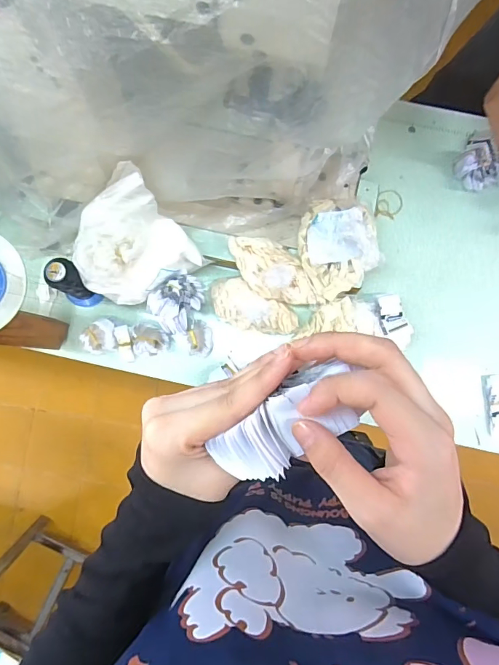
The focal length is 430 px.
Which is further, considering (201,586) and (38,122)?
(38,122)

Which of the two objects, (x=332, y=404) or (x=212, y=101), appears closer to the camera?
(x=332, y=404)

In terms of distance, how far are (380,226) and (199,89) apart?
381 mm

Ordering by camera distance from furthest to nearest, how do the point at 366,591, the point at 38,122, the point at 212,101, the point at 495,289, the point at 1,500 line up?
the point at 1,500
the point at 495,289
the point at 38,122
the point at 212,101
the point at 366,591

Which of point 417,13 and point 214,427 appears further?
point 417,13

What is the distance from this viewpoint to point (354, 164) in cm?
65.1

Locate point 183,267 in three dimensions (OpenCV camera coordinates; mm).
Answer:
(-99, -98, 645)

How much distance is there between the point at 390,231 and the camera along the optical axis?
696 mm

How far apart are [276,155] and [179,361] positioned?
346mm

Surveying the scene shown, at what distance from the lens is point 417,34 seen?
1.343 ft

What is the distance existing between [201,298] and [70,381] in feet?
3.159

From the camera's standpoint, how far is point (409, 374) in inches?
8.45

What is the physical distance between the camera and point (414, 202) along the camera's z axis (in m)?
0.700

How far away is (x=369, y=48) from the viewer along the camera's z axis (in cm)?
36.0

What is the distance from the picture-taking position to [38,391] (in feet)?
4.639

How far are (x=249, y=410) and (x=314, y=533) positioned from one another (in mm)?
153

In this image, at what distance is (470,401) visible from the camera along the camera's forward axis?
2.238ft

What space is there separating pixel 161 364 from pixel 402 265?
0.426m

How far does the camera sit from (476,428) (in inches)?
26.27

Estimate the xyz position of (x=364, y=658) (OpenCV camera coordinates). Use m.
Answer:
(0.055, 0.156, 0.206)

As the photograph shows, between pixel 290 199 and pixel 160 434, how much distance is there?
51.2cm

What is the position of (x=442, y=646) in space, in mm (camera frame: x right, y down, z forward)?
(94, 153, 209)

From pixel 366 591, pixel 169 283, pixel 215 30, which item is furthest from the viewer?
pixel 169 283
